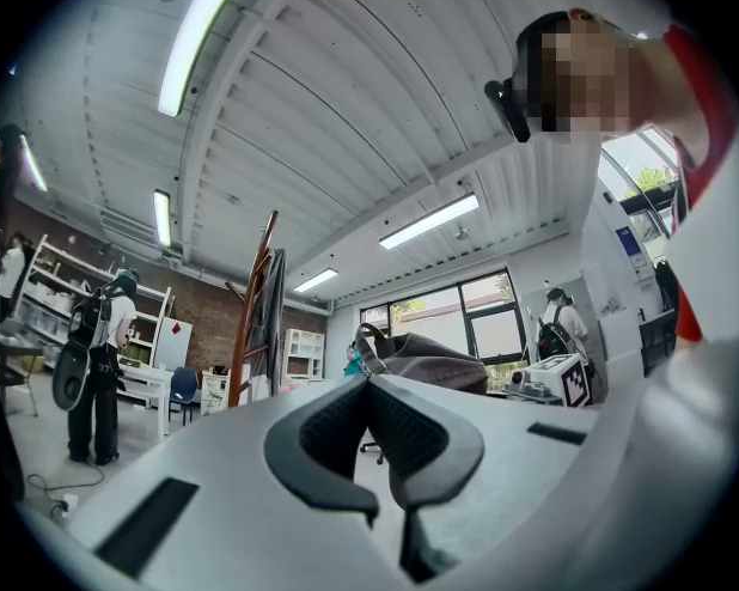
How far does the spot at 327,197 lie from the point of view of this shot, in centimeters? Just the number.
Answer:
186.5
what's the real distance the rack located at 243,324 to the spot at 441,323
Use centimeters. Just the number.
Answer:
340.0
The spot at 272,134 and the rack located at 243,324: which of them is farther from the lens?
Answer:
spot at 272,134
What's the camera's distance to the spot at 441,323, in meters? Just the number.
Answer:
3.351
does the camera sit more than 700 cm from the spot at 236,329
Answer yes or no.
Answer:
no
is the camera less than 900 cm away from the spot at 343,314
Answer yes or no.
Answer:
yes
